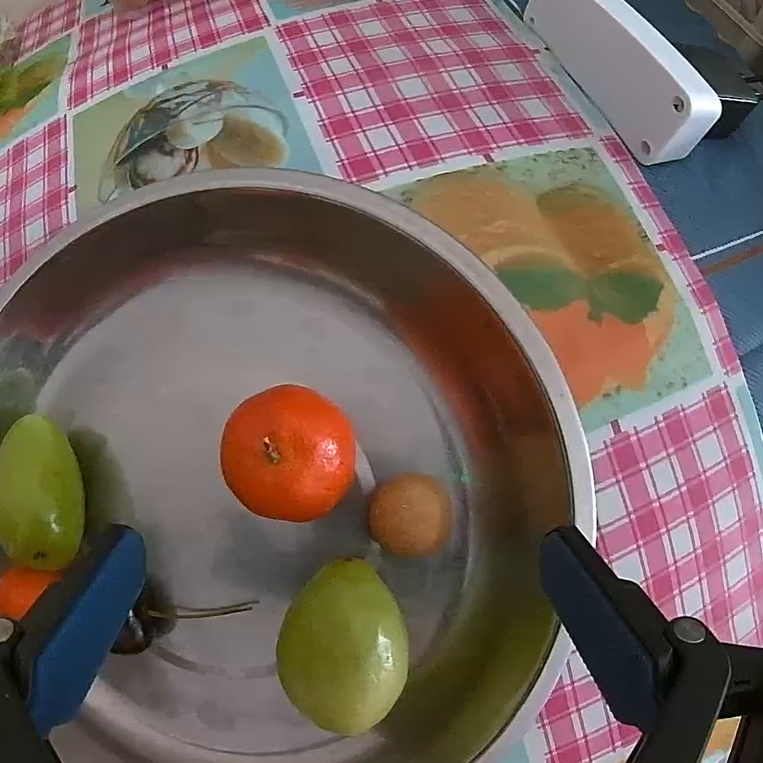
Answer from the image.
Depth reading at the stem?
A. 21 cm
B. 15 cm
B

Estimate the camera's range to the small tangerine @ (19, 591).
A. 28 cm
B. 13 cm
B

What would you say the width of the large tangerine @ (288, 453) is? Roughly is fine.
4 cm

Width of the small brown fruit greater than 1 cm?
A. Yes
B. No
A

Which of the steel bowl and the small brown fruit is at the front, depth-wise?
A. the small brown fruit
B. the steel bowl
A

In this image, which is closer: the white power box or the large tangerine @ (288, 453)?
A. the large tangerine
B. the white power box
A

